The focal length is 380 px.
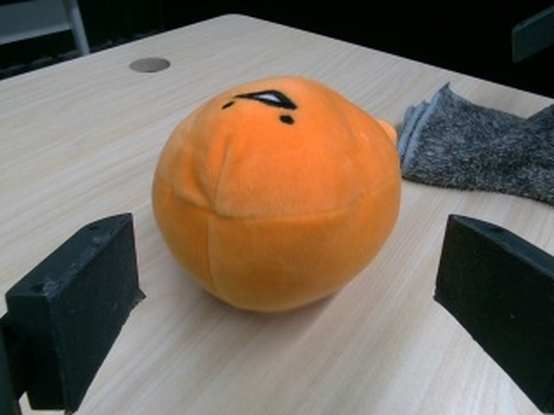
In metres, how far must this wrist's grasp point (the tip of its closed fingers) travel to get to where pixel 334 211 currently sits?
0.036

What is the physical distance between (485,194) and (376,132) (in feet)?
0.544

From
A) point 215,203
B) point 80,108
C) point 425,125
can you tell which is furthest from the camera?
point 80,108

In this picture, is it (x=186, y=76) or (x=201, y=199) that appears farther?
(x=186, y=76)

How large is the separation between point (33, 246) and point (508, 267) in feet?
0.834

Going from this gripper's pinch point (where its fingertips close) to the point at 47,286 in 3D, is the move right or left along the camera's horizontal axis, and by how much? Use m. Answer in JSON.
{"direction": "left", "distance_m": 0.042}

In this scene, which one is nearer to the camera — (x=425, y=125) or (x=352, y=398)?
(x=352, y=398)

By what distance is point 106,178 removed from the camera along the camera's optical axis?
283 millimetres

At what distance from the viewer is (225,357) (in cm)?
18.7

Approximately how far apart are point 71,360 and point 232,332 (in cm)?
13.7

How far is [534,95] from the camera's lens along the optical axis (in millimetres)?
448

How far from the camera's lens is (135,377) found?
0.575ft

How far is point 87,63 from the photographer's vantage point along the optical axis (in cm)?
44.9

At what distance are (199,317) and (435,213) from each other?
184 mm

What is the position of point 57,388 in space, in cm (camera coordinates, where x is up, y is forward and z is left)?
(-3.2, 6.4, 3.9)

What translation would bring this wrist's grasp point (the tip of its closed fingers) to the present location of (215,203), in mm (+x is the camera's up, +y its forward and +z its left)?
(9, 22, 25)

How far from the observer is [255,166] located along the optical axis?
0.136m

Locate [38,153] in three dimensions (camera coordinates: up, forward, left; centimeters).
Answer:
(4.6, 30.3, 20.0)

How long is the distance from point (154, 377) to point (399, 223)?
0.607 feet

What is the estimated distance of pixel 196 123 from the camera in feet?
0.507

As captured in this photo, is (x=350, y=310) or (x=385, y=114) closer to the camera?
(x=350, y=310)

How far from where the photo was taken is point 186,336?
0.634ft

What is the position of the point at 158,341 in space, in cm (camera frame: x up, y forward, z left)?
(-6.9, 19.0, 6.1)

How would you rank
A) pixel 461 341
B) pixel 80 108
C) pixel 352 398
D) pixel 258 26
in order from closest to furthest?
pixel 352 398, pixel 461 341, pixel 80 108, pixel 258 26

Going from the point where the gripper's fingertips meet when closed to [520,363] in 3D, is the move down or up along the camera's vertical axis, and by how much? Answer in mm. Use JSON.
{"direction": "down", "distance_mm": 18}

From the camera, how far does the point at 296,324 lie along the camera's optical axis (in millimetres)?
204

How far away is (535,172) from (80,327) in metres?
0.327
